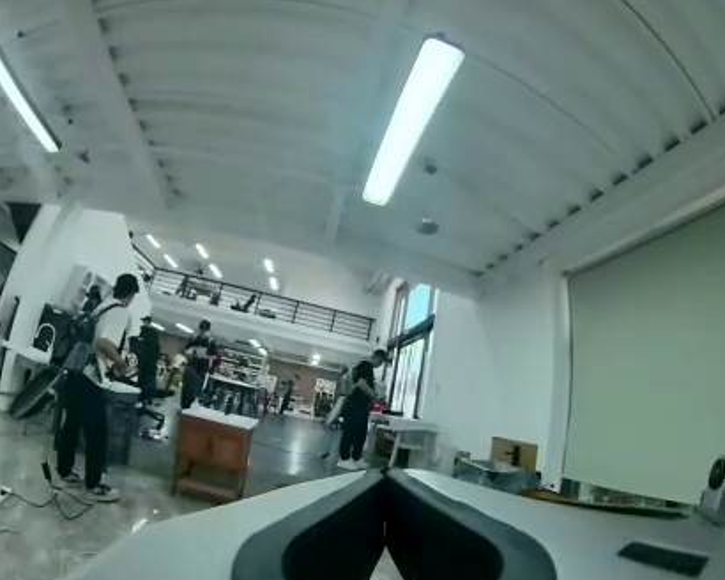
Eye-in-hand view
Which of pixel <554, 297> and pixel <458, 428> is the camera farther from?
pixel <458, 428>
What's the depth of pixel <573, 160> in this frame? Report lengths in meters. Leave out the unit.
1.50
Is pixel <448, 358> nearer to the point the photo was taken from than pixel <250, 328>?
Yes
I want the depth gap: how far behind pixel <206, 110> is pixel <289, 195>? Report lengths in meters. Leave out the unit.
0.79
